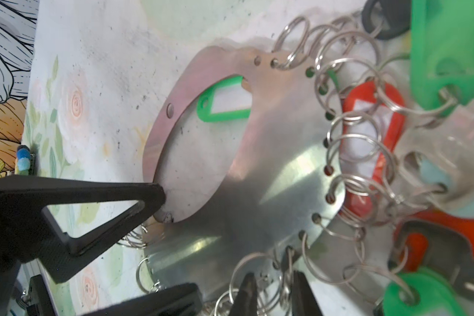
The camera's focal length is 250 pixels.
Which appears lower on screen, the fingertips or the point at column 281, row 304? The point at column 281, row 304.
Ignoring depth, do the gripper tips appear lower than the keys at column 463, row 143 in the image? Yes.
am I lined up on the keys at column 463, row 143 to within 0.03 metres No.
